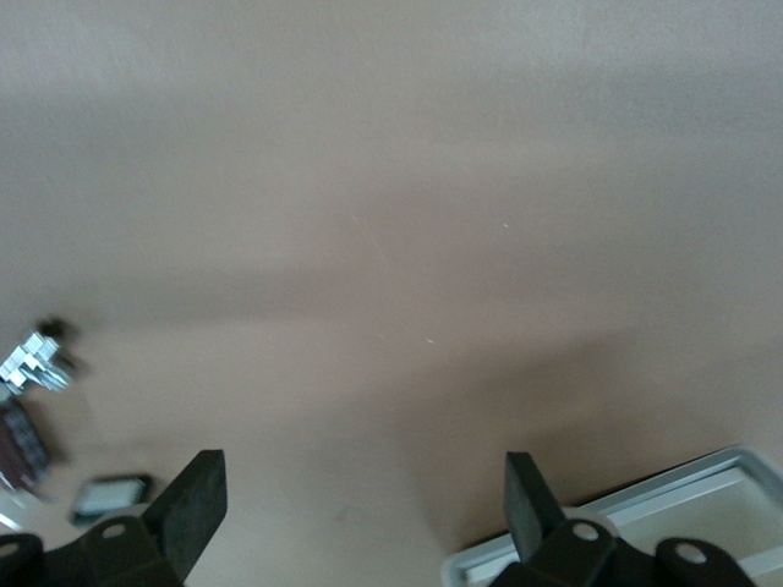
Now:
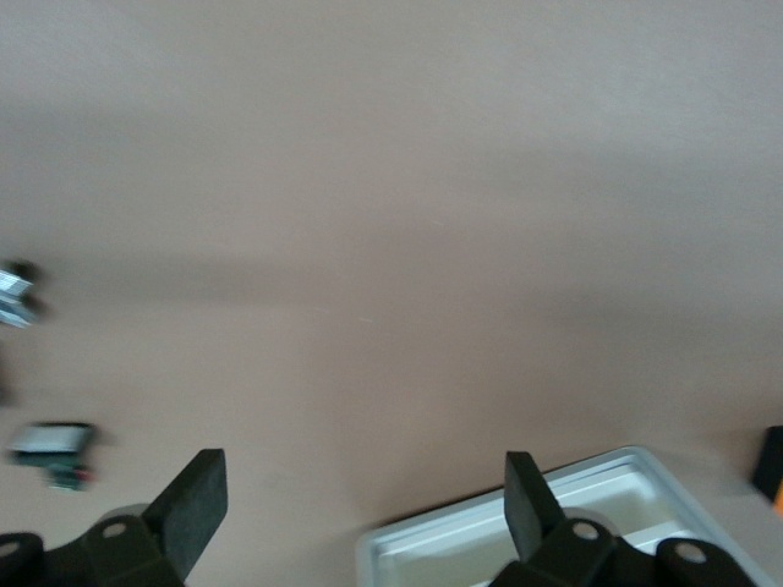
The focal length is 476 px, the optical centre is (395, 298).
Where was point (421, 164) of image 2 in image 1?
[482, 159]
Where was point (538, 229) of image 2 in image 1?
[625, 218]
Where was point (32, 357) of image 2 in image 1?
[77, 415]
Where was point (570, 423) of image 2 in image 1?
[667, 427]
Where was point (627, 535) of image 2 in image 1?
[751, 555]
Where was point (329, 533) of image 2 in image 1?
[407, 559]
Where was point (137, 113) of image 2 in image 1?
[149, 141]
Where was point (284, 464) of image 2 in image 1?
[353, 496]
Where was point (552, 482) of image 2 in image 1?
[654, 490]
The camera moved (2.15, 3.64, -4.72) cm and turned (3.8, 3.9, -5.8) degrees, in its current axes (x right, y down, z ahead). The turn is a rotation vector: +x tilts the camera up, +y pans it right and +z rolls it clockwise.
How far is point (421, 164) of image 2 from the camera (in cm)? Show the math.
Same point in image 1: (482, 159)
Lens distortion: small
Without the rotation = (482, 159) rotated by (-3.8, -3.9, 5.8) degrees = (459, 201)
Parallax in x = 459 - 421 = 38 px
Pixels from centre = 459 - 395 = 64 px
Depth = (focal length · move right - pixels from centre · move ahead) / parallax = (476 · 2.15 - 64 · (-4.72)) / 38 = (1023.4 - (-302.08)) / 38 = 1325.48 / 38 = 34.9 cm
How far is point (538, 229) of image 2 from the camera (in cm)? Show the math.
Same point in image 1: (625, 218)
Lens distortion: small
Without the rotation = (625, 218) rotated by (-3.8, -3.9, 5.8) degrees = (590, 273)
Parallax in x = 590 - 538 = 52 px
Pixels from centre = 590 - 395 = 195 px
Depth = (focal length · move right - pixels from centre · move ahead) / parallax = (476 · 2.15 - 195 · (-4.72)) / 52 = (1023.4 - (-920.4)) / 52 = 1943.8 / 52 = 37.4 cm
